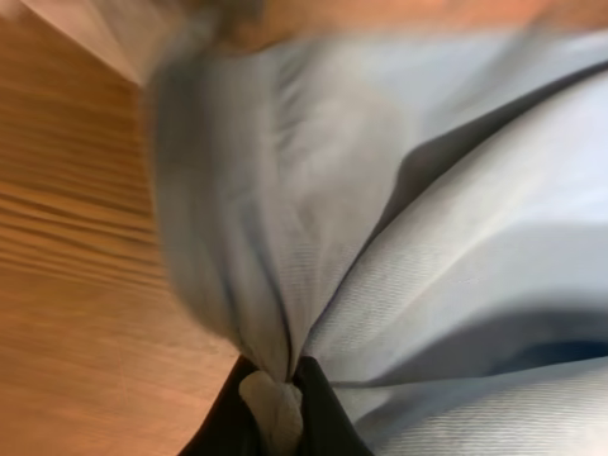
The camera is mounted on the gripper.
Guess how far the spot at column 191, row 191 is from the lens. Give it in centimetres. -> ~17.2 centimetres.
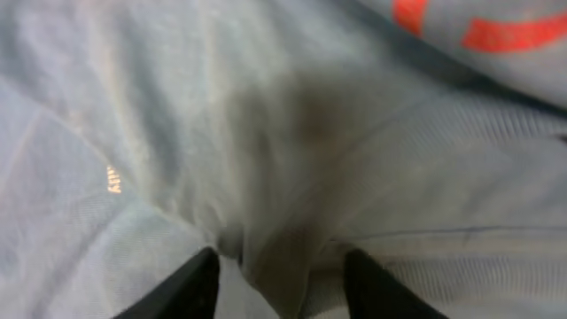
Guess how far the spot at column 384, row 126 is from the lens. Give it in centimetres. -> ~10.3 centimetres.
